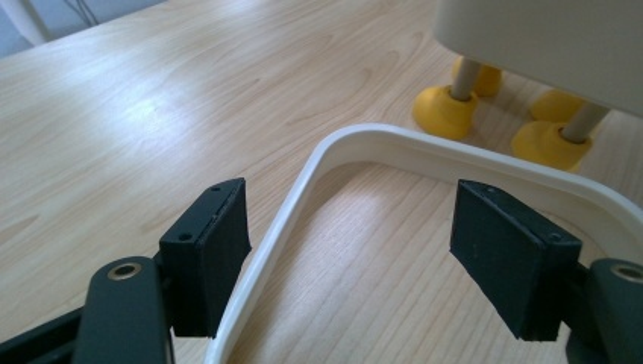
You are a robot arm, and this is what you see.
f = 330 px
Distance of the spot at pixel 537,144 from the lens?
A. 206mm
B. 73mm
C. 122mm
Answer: A.
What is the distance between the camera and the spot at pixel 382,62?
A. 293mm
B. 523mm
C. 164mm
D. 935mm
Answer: A.
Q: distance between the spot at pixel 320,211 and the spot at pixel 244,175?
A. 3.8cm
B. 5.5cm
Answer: B.
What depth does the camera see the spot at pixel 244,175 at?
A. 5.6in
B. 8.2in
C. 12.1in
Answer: B.
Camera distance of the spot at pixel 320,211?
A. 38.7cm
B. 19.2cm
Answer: B.
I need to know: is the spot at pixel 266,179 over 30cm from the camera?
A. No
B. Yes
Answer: A.
